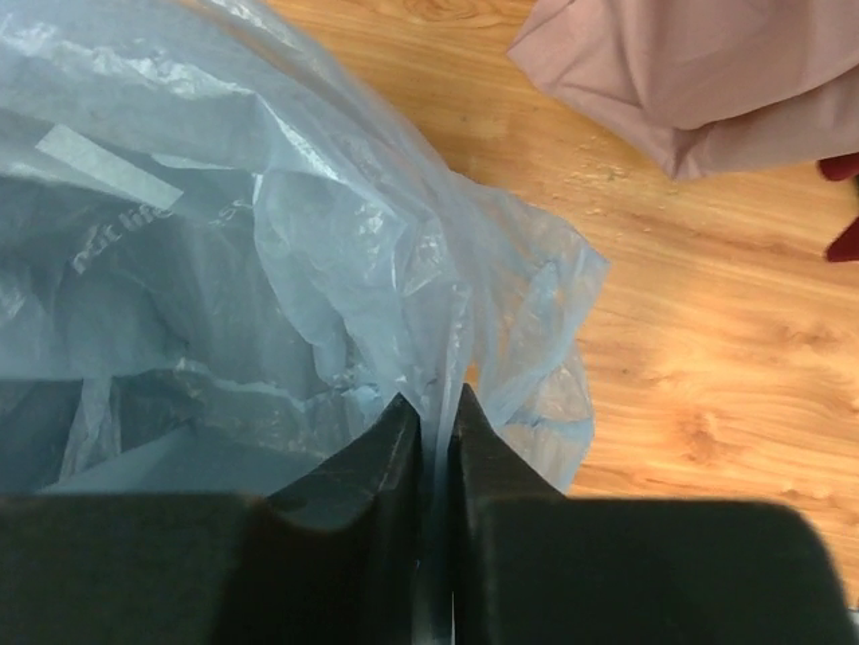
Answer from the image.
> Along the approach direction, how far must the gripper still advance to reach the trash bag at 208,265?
about 13.5 centimetres
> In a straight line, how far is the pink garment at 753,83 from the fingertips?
about 16.8 centimetres
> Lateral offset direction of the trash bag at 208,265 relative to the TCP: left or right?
left
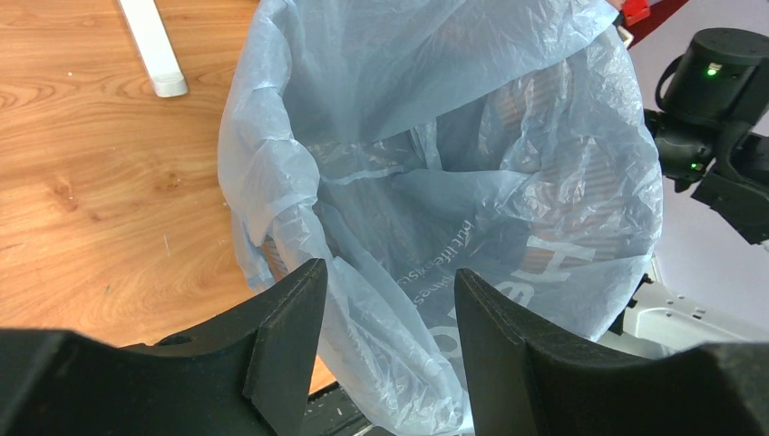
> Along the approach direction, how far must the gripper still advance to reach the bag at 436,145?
about 24.0 centimetres
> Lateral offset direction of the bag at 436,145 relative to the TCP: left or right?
right
